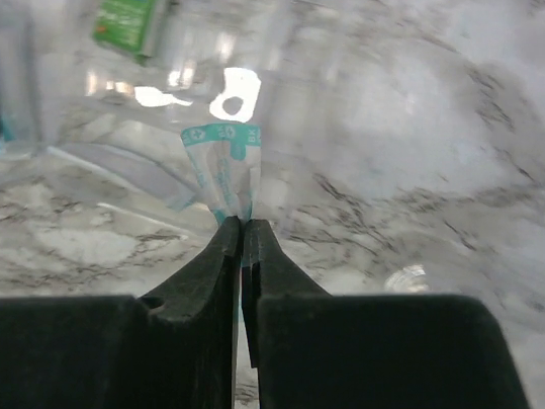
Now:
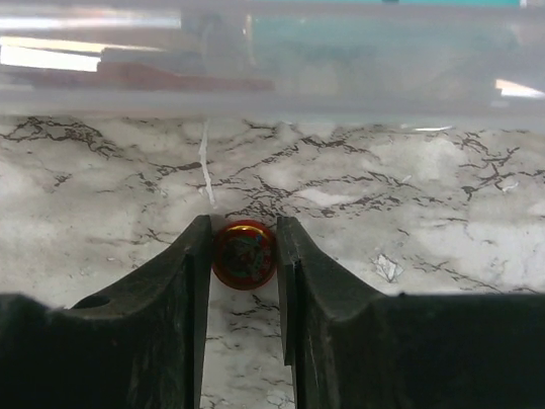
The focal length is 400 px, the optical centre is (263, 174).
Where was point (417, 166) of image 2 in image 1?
[30, 199]
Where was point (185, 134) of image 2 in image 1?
out of view
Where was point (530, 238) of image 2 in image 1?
[93, 237]
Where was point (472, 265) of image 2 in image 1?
[67, 252]
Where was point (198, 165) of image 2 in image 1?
out of view
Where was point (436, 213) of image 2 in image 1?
[44, 224]
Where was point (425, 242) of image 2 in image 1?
[41, 239]
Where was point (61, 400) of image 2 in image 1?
on the gripper
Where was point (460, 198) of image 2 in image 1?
[54, 216]
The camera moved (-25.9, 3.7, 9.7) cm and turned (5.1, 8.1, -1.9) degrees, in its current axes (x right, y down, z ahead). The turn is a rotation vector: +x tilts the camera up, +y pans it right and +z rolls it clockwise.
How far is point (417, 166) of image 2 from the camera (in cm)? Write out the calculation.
Match in image 1: (30, 199)
Lens distortion: small
Corrected for the turn = (30, 199) rotated by (-5.1, -8.1, 1.9) degrees = (-57, 230)
Disparity in x = -57 - 417 = -474 px
Pixels from centre = -57 - 263 = -320 px
Depth = (focal length * move right - pixels from centre * move ahead) / disparity = (400 * (-25.9) - (-320) * 9.7) / (-474) = (-10360 - (-3104)) / (-474) = -7256 / (-474) = 15.3 cm
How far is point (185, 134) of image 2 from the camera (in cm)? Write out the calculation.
Match in image 1: out of view, so can't triangulate
Depth by eye ≈ 15.2 cm
